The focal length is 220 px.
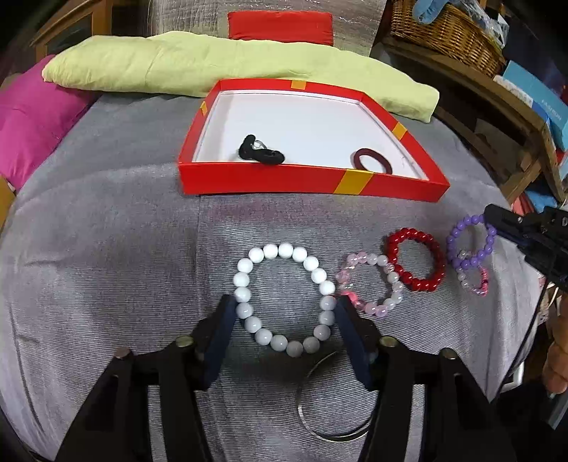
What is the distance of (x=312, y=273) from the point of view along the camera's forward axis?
0.440 ft

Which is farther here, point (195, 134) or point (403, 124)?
point (403, 124)

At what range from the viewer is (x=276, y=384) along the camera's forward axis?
0.328 feet

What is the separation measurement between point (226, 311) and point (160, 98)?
38.3cm

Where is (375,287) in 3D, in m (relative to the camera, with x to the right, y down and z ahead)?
(0.062, 0.029, 0.135)

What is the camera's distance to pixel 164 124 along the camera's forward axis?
227 mm

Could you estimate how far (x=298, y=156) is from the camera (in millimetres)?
196

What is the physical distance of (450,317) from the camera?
0.422 ft

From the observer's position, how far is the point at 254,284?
12.9 cm

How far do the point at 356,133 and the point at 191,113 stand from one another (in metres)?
0.23

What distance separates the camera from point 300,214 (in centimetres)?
16.3

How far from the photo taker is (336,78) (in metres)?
0.32

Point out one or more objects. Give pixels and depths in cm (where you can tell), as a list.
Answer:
- thin metal bangle (334, 402)
- white bead bracelet (284, 299)
- dark red band (371, 160)
- grey cloth (107, 267): 11.6 cm
- black hair tie (261, 151)

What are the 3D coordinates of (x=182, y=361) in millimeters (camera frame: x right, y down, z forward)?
(-36, 42, 63)

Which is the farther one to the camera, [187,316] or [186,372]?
[187,316]

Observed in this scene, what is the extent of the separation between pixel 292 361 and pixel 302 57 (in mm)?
466

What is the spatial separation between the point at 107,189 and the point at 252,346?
194 millimetres

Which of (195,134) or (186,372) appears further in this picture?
(195,134)
